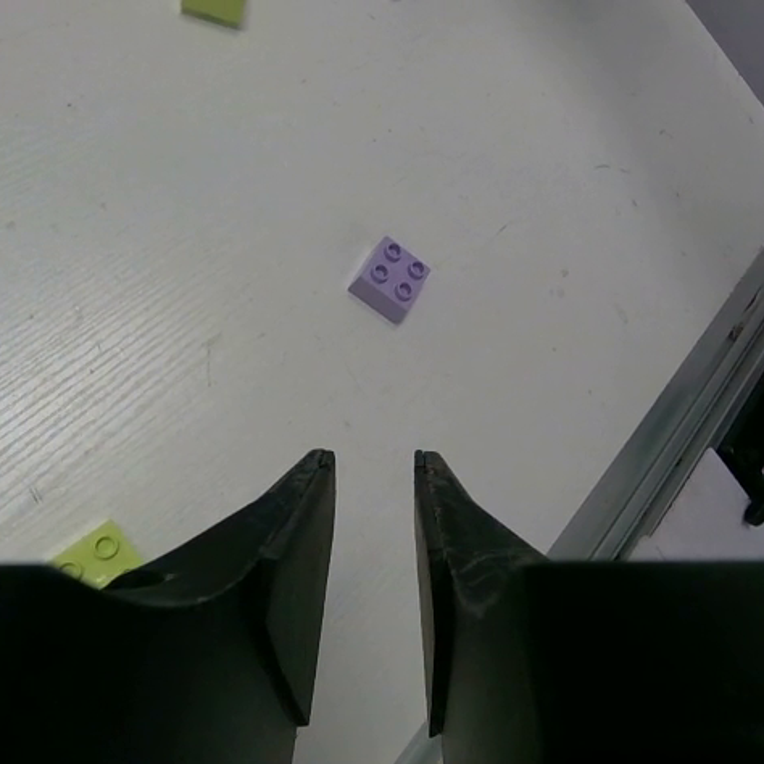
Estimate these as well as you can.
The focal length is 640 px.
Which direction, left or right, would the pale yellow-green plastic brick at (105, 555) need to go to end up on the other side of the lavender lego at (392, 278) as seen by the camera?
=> right
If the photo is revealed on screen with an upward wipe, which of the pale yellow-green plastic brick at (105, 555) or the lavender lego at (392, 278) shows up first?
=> the pale yellow-green plastic brick
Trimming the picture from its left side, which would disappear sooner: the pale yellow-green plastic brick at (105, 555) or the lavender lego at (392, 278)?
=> the pale yellow-green plastic brick
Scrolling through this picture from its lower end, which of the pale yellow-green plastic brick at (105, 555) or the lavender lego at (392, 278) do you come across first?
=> the pale yellow-green plastic brick
